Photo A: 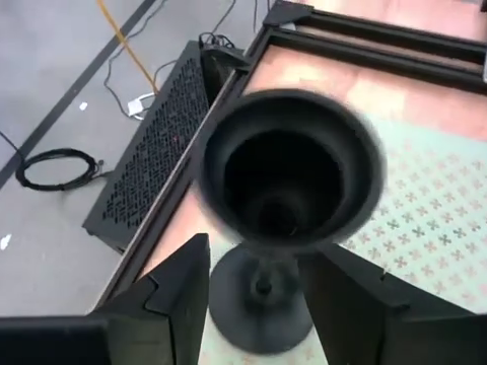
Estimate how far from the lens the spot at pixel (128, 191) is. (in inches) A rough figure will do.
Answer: 28
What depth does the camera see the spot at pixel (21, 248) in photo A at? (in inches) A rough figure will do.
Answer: 49
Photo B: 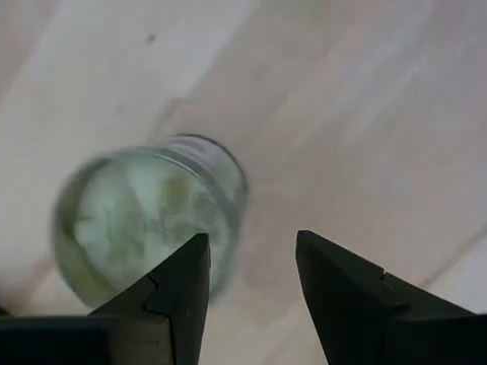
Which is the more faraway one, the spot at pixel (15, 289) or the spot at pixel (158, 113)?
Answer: spot at pixel (15, 289)
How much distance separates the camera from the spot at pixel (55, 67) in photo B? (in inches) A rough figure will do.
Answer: 8
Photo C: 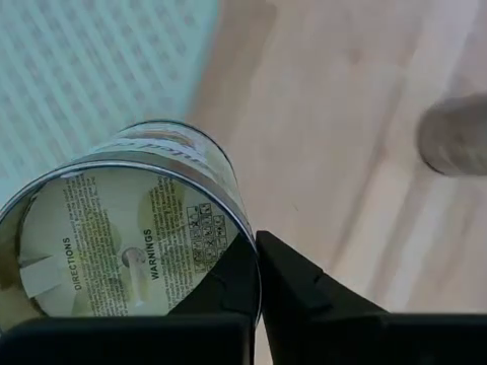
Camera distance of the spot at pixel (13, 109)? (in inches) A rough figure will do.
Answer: 7
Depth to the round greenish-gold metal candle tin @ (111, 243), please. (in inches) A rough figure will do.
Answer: 4
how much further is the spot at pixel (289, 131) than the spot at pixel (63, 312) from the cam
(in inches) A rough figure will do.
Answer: 9
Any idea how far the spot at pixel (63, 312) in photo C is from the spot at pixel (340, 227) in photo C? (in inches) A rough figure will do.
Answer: 11
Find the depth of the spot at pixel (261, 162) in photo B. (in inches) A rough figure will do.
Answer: 8
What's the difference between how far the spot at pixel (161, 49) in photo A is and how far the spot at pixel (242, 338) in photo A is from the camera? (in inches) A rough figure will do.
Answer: 61
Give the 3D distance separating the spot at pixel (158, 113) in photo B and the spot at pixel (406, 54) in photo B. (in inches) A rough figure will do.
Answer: 6
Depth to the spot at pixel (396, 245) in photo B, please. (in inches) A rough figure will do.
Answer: 9
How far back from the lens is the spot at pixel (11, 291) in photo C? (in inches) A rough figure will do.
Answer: 4
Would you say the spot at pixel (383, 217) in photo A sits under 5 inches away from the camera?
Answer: Nope
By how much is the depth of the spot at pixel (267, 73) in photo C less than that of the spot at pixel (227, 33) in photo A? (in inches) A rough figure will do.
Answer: 55
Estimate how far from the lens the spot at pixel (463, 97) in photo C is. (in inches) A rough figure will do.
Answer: 14
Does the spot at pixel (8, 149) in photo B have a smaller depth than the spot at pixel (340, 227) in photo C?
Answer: Yep
